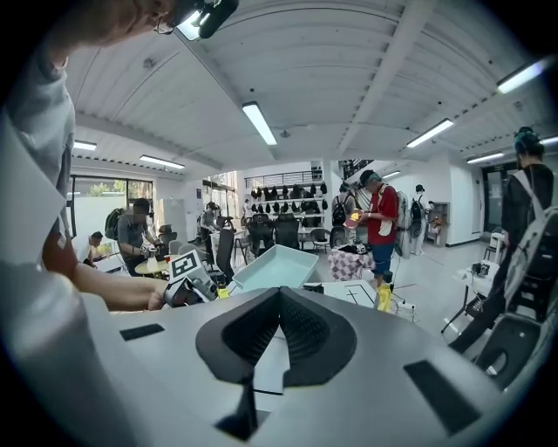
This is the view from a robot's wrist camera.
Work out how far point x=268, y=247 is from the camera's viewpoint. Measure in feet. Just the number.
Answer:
8
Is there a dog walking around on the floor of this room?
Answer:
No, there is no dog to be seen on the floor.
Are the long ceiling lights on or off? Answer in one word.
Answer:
On
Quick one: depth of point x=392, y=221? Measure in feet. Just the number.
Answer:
4
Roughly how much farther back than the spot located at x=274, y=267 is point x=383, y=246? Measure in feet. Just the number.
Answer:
3
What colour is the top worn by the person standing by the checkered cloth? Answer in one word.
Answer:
Red
